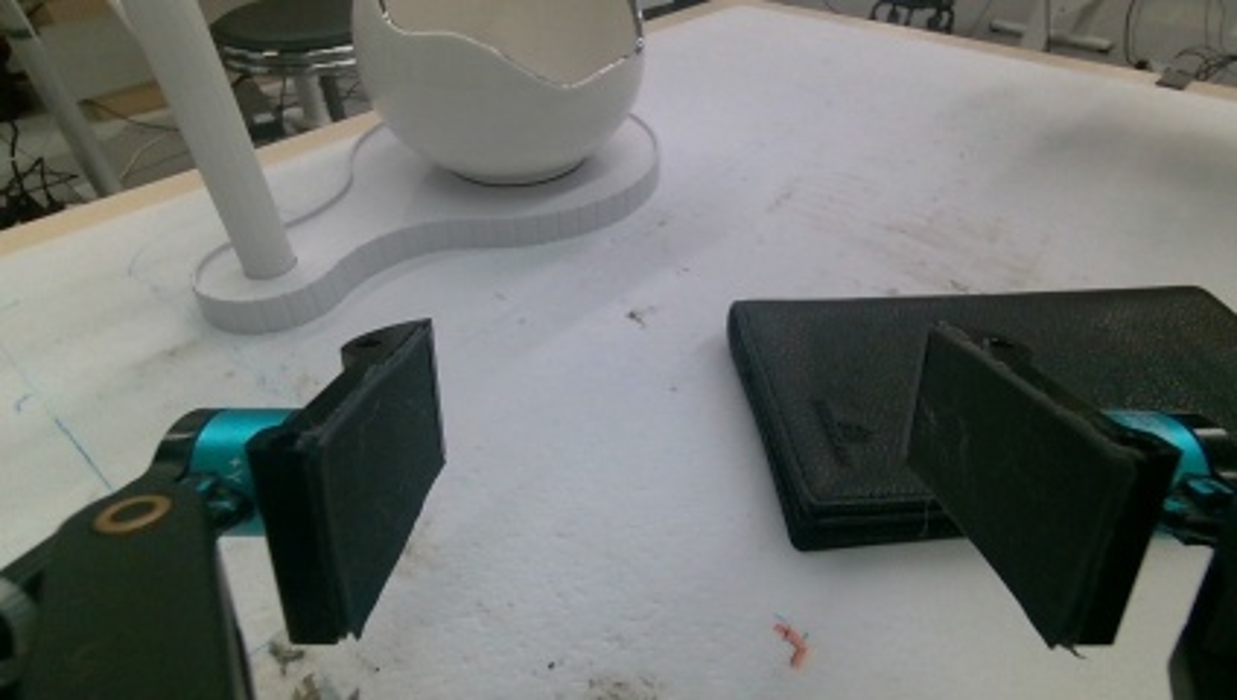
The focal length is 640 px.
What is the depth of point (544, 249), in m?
0.299
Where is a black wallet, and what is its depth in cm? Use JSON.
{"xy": [1136, 345], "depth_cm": 22.1}
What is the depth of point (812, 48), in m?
0.562
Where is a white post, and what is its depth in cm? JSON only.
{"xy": [220, 156], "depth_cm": 22.5}
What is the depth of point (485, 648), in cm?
15.7
